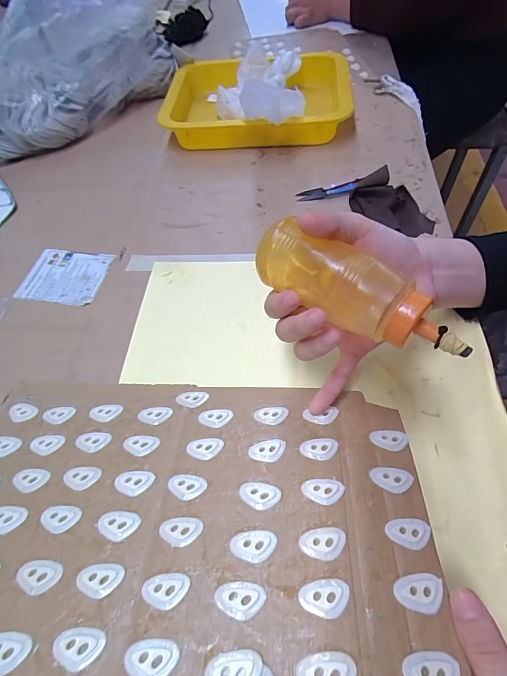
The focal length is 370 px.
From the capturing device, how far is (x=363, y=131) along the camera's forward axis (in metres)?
0.504

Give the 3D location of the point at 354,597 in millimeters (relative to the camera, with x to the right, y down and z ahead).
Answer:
(52, 134, 184)

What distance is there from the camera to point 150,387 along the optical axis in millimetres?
315

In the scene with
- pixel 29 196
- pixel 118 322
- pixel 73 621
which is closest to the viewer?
pixel 73 621

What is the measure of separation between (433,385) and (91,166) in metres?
0.487

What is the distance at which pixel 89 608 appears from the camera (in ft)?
0.625

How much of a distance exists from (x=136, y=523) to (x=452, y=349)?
0.215 meters

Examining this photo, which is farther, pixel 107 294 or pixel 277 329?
pixel 107 294

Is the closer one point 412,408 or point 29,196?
point 412,408

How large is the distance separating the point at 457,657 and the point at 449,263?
0.242 metres

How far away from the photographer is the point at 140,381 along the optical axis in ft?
1.050

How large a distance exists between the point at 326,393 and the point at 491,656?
162 millimetres

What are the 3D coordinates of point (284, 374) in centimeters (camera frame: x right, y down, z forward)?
(2.6, 3.2, 31.1)

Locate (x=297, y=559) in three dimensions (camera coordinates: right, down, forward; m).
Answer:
(0.025, 0.124, 0.201)

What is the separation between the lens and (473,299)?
30.5 centimetres

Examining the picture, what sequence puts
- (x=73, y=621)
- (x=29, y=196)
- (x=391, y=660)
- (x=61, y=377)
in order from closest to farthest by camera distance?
(x=391, y=660) → (x=73, y=621) → (x=61, y=377) → (x=29, y=196)

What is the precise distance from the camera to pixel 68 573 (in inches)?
8.06

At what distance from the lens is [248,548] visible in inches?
8.08

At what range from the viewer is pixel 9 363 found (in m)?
0.337

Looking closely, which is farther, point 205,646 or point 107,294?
point 107,294

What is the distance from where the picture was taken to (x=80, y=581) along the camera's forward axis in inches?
7.85

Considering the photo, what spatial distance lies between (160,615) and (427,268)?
27.7 centimetres

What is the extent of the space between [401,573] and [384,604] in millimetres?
19
